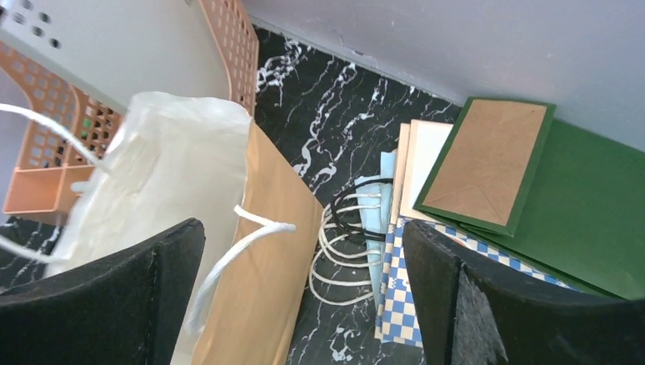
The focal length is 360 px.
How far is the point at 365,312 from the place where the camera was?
46.1cm

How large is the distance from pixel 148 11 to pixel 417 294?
1.420 ft

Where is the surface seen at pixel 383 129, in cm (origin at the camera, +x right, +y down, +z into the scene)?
(9.1, -7.9, 54.1)

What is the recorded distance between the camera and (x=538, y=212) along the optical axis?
399 millimetres

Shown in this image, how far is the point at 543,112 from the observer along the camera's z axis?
0.449 metres

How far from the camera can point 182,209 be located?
0.328 m

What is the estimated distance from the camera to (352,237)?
0.492 metres

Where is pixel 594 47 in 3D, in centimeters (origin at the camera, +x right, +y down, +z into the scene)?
(27.2, -13.5, 36.0)

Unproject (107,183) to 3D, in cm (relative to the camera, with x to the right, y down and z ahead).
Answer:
(-16.9, 0.1, 27.9)

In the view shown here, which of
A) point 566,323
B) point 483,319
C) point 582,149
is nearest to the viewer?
point 566,323

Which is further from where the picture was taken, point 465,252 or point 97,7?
point 97,7

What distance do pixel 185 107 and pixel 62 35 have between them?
0.148m

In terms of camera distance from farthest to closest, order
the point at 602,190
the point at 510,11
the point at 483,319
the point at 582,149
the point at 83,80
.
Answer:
the point at 582,149
the point at 602,190
the point at 510,11
the point at 83,80
the point at 483,319

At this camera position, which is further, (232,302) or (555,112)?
(555,112)

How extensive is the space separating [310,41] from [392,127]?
0.705ft

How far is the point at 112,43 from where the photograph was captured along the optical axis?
369 millimetres

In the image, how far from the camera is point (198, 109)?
291mm

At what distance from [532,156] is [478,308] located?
398 mm

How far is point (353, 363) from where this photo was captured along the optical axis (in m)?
0.443

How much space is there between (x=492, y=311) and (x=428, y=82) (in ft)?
1.701

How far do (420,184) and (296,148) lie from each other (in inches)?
8.00

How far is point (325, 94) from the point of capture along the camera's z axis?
576 millimetres
